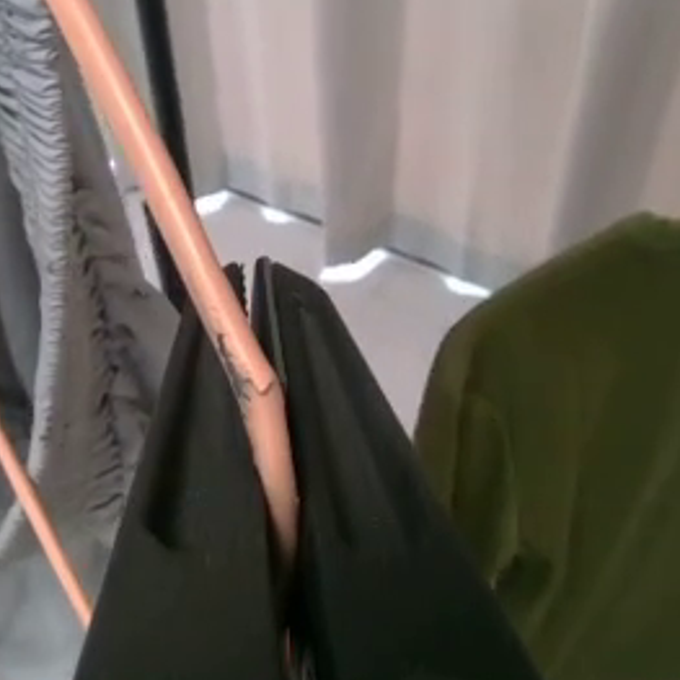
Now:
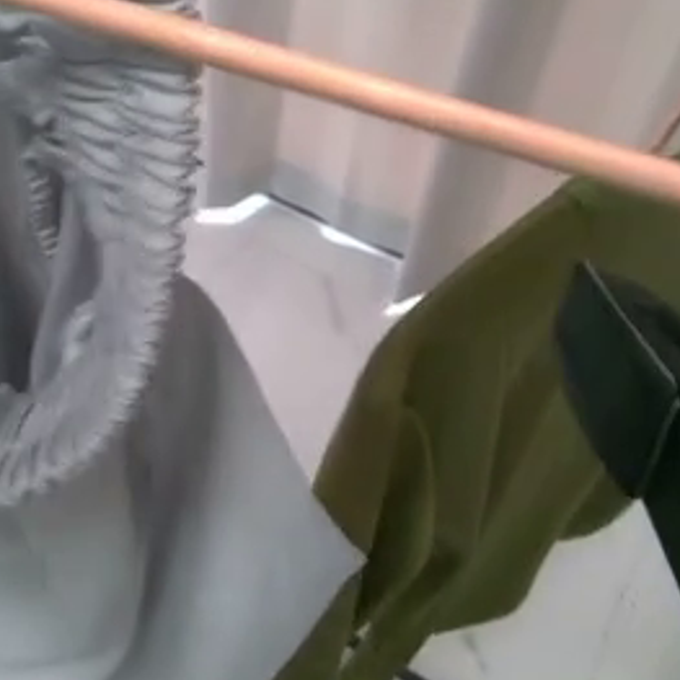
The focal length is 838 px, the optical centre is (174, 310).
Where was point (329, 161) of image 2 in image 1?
[449, 211]
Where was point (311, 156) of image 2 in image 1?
[430, 208]
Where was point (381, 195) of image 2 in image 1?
[505, 243]
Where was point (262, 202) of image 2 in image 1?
[382, 257]
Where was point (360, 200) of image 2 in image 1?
[484, 249]
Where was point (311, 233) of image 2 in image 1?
[436, 285]
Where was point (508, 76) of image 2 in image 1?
[632, 114]
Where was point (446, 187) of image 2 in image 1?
[571, 233]
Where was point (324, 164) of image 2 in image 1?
[444, 214]
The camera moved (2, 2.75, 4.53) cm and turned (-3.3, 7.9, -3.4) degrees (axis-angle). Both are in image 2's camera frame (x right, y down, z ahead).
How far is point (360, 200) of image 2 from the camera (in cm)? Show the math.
Match in image 1: (484, 249)
Lens distortion: small
Corrected for the turn = (484, 249) rotated by (3.3, -7.9, 3.4) degrees = (364, 218)
Parallax in y = 218 - 200 = 18 px
Pixels from centre = 218 - 310 = -92 px
Depth = (focal length · move down - pixels from centre · move ahead) / parallax = (838 · 2.75 - (-92) · 4.53) / 18 = (2304.5 - (-416.76)) / 18 = 2721.26 / 18 = 151.2 cm
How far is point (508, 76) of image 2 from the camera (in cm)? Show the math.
Match in image 1: (632, 114)
Lens distortion: too large to triangulate
Depth ≈ 118.1 cm
